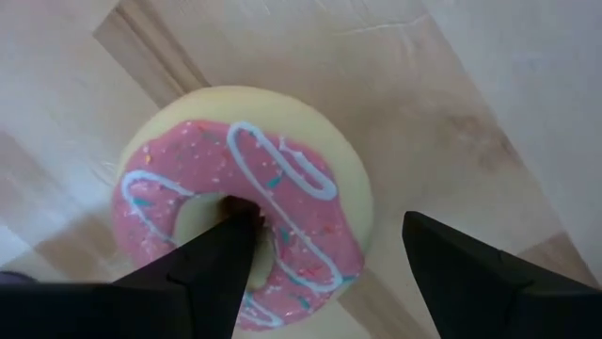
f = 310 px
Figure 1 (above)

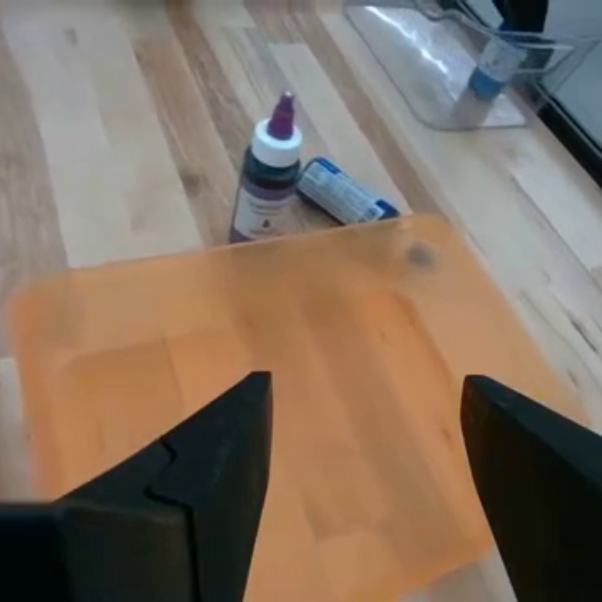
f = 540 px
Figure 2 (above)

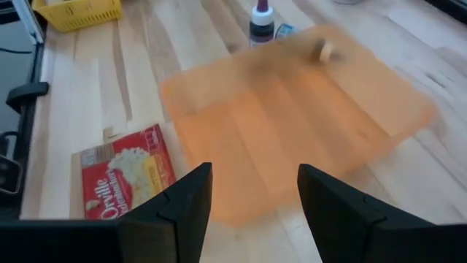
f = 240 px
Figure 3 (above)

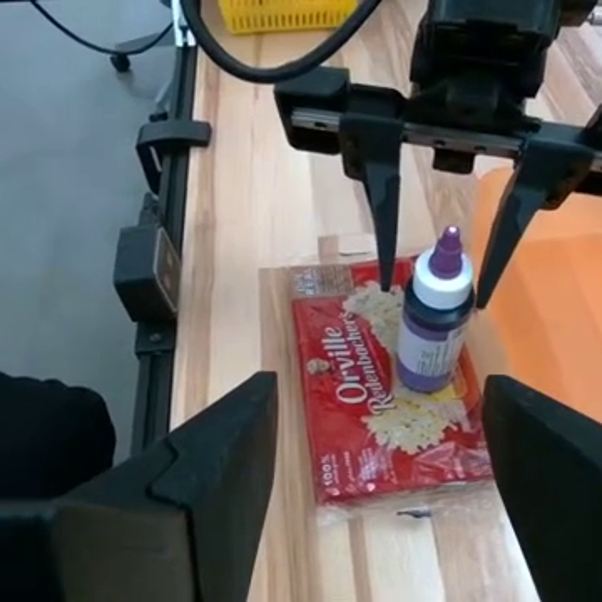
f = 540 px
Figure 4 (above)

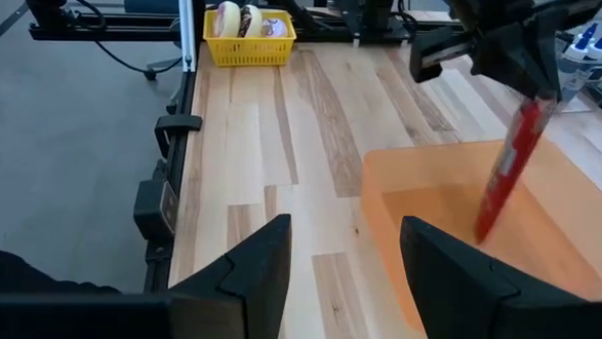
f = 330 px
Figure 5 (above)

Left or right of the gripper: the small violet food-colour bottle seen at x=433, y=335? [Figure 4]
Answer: right
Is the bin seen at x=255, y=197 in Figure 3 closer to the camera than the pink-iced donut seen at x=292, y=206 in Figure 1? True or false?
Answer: False
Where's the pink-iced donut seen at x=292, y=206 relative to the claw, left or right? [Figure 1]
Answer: left
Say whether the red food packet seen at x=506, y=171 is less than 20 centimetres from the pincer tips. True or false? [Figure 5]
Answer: False
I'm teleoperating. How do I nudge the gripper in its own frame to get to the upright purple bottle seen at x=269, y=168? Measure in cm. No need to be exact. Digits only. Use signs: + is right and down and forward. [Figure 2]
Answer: -4, -2, +22
